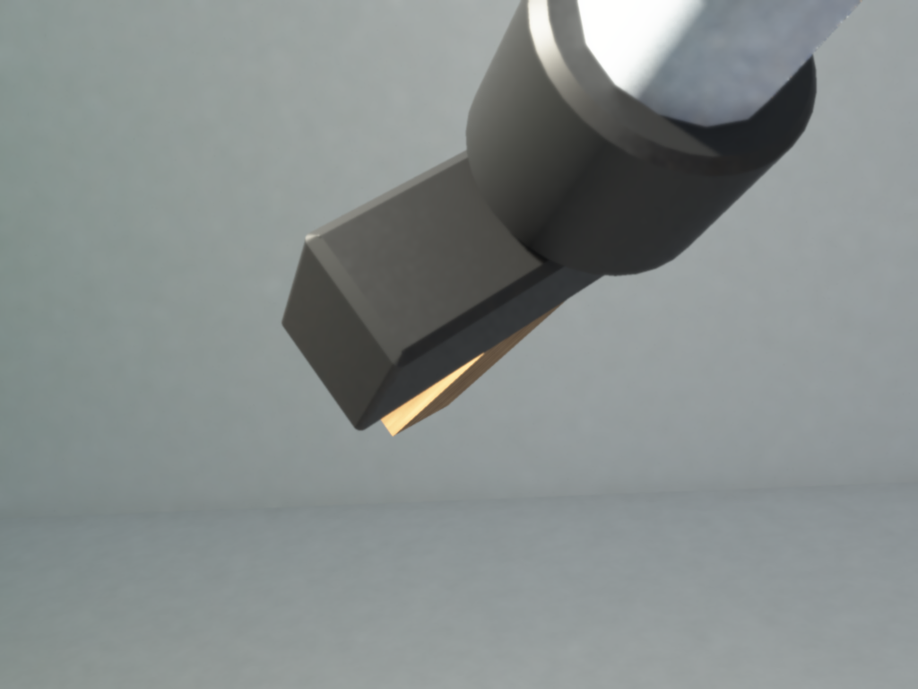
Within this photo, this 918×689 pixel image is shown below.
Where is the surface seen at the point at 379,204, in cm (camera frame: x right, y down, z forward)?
(-2.0, -3.5, 25.6)

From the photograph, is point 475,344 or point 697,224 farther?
point 475,344

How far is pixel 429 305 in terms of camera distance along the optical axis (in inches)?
9.81

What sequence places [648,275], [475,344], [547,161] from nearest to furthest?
[547,161]
[475,344]
[648,275]

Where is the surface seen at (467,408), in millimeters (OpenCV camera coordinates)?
(26, 194, 3126)

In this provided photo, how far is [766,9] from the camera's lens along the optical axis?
186 mm

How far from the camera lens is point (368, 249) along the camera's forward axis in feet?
0.821

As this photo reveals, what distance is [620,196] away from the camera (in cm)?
22.8

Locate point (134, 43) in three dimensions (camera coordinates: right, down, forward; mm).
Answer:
(-941, -870, 2984)

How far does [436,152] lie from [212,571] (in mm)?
1348

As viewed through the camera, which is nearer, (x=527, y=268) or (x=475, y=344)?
(x=527, y=268)

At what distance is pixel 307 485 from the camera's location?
10.774 ft

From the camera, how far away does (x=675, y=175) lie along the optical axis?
0.714ft

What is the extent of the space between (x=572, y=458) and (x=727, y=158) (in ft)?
9.638

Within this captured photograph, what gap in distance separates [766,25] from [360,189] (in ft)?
9.358

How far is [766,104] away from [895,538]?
2.709 m

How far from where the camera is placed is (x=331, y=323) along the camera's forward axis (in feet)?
0.865

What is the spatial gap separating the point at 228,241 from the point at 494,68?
2.953m

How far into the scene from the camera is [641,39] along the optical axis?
204mm

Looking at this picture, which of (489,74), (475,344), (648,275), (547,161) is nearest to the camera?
(547,161)

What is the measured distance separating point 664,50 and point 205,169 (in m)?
2.993

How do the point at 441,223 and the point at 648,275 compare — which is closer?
the point at 441,223

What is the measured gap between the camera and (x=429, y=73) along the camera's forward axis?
2.873 m
